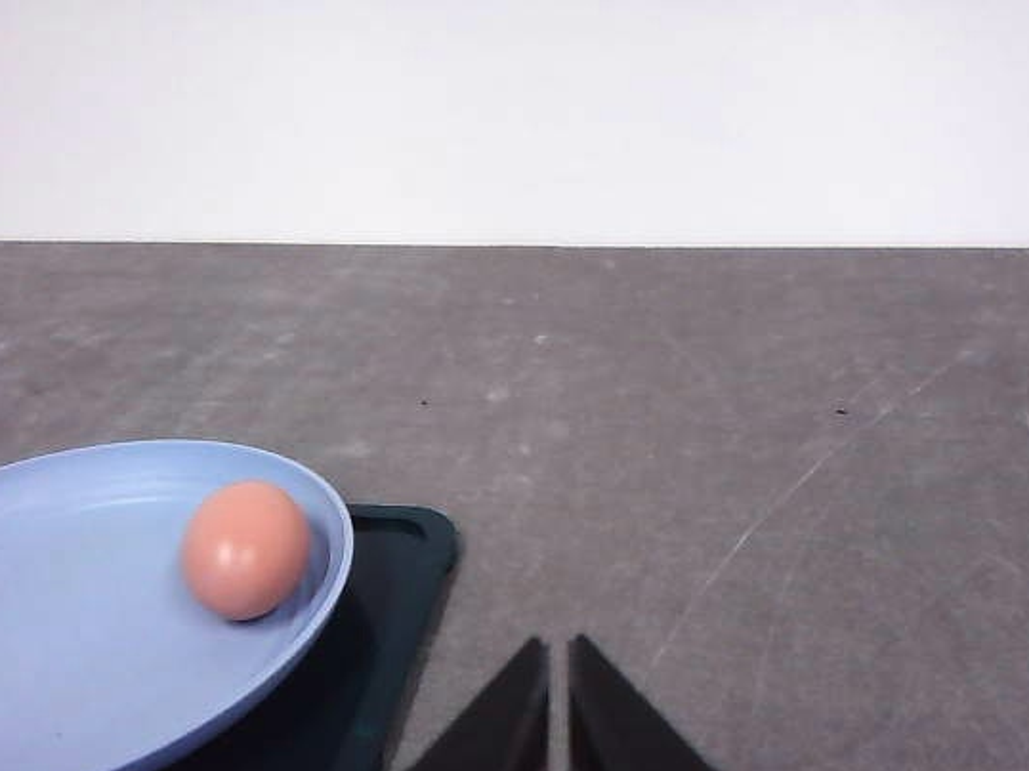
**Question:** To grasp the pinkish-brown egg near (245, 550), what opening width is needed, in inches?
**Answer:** Something like 1.8 in.

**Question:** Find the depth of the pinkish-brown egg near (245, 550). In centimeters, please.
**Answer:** Estimated at 29.3 cm.

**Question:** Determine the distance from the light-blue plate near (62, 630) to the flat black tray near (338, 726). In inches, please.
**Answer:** Approximately 4.5 in.

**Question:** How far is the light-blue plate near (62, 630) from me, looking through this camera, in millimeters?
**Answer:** I'd estimate 311 mm.

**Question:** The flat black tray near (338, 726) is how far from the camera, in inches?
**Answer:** 10.9 in.

